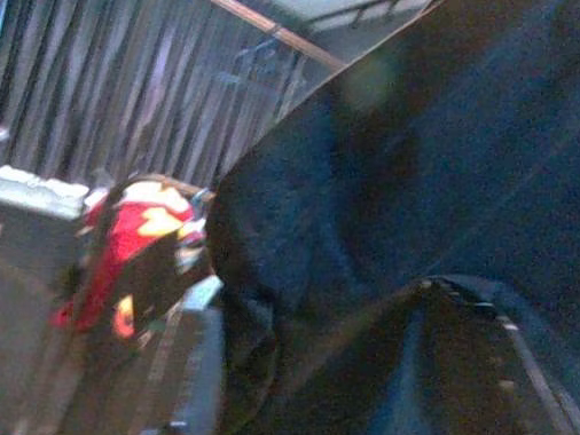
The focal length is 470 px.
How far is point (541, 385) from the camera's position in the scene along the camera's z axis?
71 mm

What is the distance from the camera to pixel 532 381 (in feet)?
0.235

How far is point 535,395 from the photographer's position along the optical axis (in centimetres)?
7.0

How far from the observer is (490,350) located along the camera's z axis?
7.8 cm

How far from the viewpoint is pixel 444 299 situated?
0.316 feet

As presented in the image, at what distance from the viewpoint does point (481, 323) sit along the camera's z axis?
8.4cm

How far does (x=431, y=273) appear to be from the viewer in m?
0.103

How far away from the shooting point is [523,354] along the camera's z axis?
7.6 centimetres

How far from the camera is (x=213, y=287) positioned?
0.092 metres
